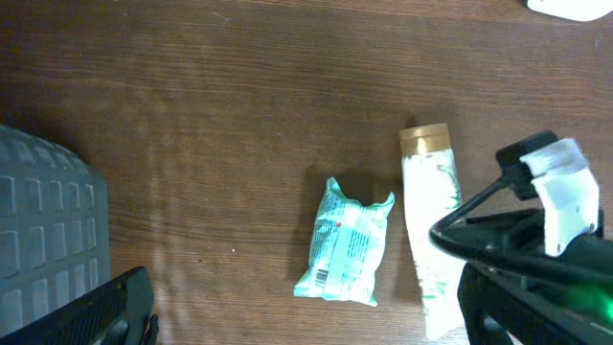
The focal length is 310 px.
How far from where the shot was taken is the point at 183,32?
0.35 meters

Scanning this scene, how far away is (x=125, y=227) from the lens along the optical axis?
0.33 metres

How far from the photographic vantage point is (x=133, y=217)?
0.33m

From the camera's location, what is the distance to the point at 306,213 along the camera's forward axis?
0.34 metres

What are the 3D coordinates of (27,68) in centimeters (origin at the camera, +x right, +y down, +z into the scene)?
(-30.8, -11.5, 33.8)

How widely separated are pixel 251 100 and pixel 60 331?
30.5 cm

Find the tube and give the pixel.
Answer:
(431, 220)

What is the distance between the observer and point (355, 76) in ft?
1.16

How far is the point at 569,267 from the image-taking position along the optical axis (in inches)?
7.27

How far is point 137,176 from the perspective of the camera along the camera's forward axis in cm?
33.5

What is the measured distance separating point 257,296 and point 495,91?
0.36m

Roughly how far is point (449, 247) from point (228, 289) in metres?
0.23

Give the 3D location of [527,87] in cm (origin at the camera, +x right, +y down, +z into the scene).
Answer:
(25.7, -10.0, 36.0)

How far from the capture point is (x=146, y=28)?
0.35 metres

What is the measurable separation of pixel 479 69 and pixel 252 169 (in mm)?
286

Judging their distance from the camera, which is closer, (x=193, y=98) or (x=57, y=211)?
(x=57, y=211)

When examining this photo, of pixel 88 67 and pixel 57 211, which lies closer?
pixel 57 211

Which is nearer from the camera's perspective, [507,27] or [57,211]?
[57,211]

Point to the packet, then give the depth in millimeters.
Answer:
(350, 241), 309 millimeters
